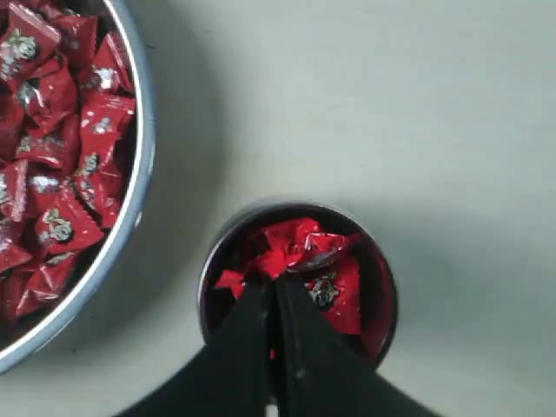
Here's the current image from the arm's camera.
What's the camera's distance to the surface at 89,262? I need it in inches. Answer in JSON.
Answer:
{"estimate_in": 7.4}
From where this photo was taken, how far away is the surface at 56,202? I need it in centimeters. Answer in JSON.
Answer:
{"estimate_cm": 19.3}
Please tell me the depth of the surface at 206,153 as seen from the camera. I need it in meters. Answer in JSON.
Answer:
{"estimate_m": 0.219}
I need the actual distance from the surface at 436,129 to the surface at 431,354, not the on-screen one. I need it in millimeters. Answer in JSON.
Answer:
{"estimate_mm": 114}
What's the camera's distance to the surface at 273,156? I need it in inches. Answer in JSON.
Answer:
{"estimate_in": 8.7}
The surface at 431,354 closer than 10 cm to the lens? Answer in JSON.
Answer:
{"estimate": false}
